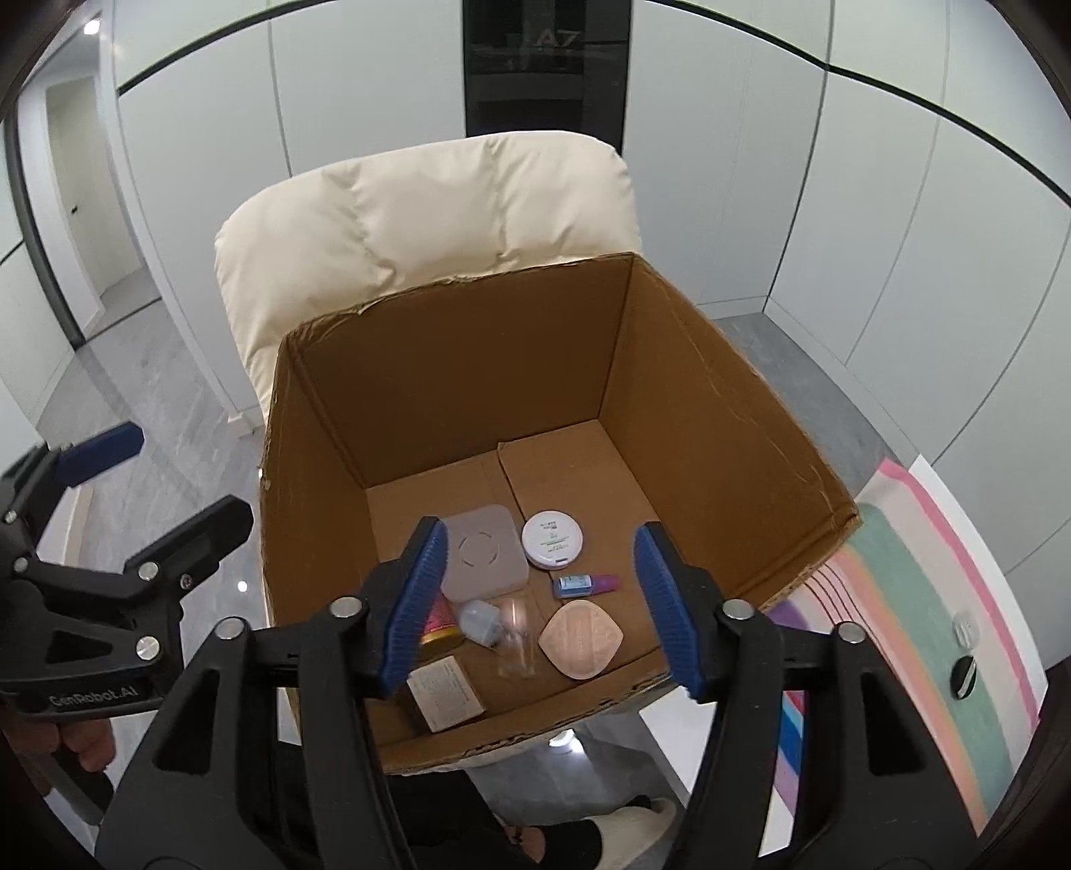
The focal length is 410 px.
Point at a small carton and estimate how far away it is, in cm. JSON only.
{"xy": [445, 692], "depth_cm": 24.6}
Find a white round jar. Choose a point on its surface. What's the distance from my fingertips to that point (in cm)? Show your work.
Where the fingertips would meet: at (540, 535), depth ~ 12.9 cm
White round jar: at (552, 539), depth ~ 36.2 cm
Forward = object depth - fingertip depth = 36.2 - 12.9 = 23.3 cm
Right of the fingertips ~ 1.3 cm
Down from the fingertips ~ 6.9 cm
Total distance = sqrt(forward**2 + right**2 + down**2) = sqrt(23.3**2 + 1.3**2 + 6.9**2) = 24.3 cm
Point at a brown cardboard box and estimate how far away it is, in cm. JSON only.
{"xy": [670, 375], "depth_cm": 33.2}
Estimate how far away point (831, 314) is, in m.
1.105
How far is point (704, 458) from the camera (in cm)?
31.4
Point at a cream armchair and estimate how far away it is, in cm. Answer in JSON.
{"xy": [435, 214], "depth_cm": 41.3}
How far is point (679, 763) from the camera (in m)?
0.217
